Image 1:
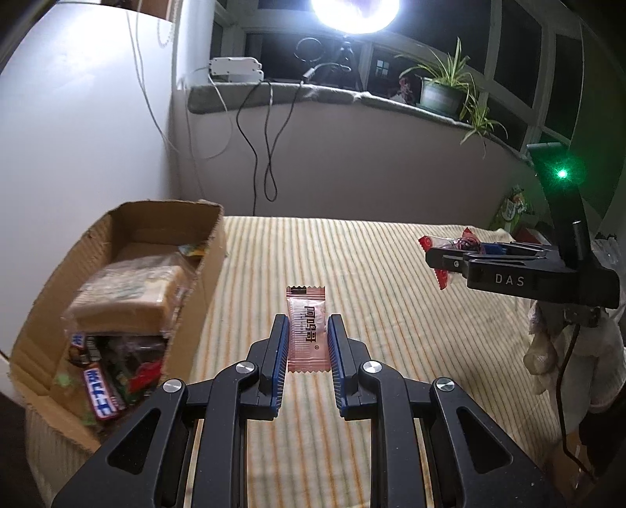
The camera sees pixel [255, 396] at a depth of 2.7 inches.
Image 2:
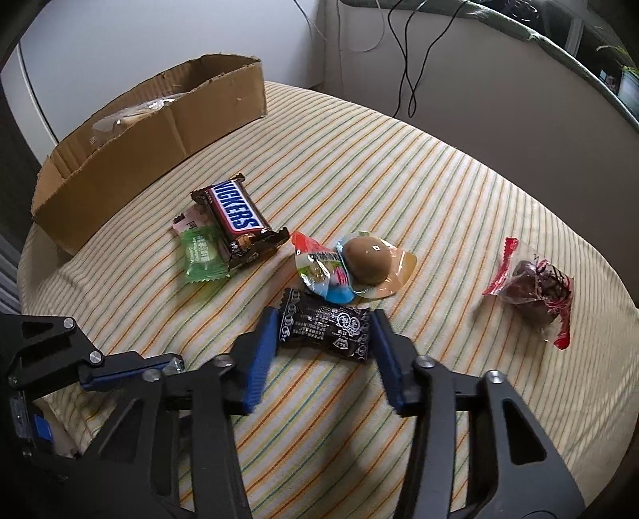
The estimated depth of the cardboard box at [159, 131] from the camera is 6.0 inches.
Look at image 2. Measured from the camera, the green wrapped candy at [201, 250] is 5.2 inches away.
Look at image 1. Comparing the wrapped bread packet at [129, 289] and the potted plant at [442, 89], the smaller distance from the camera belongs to the wrapped bread packet.
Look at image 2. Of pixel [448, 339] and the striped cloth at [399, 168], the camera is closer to pixel [448, 339].
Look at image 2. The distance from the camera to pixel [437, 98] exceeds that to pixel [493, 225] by 10.2 inches.
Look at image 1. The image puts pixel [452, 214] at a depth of 30.4 inches.
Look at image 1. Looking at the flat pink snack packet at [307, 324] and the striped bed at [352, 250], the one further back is the striped bed.
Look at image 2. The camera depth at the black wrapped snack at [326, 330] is 4.5 inches.
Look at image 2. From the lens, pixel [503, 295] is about 4.4 inches away.
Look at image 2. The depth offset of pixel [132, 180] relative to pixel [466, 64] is -6.0 inches.
